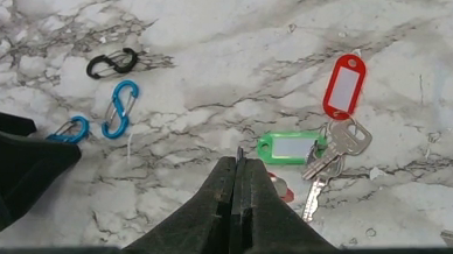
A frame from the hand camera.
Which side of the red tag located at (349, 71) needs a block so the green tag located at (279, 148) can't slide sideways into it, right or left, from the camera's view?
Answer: left
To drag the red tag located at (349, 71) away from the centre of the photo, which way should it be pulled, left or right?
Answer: right
